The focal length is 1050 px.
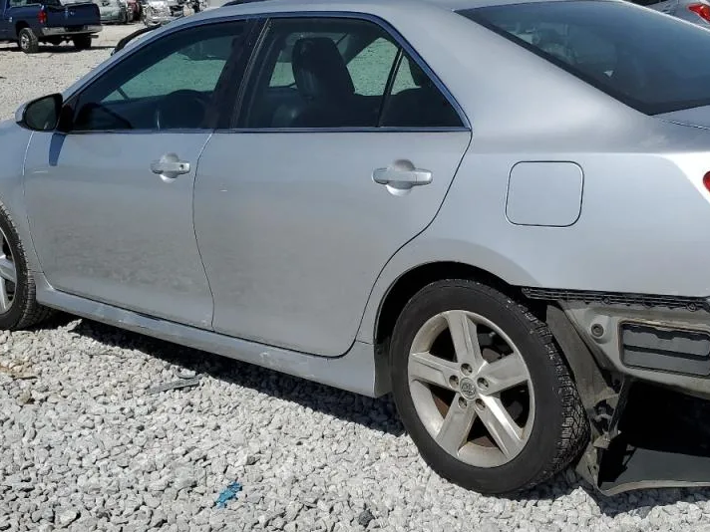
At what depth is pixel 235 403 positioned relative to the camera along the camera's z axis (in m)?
4.51

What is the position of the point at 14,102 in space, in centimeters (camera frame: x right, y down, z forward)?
(-547, -265, 1753)

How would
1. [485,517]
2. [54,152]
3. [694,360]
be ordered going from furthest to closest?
[54,152], [485,517], [694,360]

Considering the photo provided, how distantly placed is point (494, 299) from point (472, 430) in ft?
1.83

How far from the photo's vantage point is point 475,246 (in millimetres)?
3194

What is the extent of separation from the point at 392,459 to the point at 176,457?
826mm

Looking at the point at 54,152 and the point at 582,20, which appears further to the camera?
the point at 54,152

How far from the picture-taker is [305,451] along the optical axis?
403cm

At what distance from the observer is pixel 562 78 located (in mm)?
3249

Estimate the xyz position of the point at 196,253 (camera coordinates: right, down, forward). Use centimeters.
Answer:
(-61, -5, 417)

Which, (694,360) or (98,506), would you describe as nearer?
(694,360)

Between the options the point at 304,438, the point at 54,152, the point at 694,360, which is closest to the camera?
the point at 694,360

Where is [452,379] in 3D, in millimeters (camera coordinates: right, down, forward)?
(319, 371, 3435)

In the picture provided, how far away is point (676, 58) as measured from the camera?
12.0 feet

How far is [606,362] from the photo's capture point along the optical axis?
305 cm

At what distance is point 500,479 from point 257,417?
1.29 metres

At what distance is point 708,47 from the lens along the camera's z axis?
3.90 meters

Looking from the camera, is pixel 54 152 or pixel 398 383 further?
pixel 54 152

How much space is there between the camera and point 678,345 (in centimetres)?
288

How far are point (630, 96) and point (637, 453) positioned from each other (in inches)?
44.1

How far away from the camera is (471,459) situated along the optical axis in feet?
11.5

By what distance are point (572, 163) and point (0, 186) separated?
10.5ft

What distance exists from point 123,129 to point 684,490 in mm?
2735
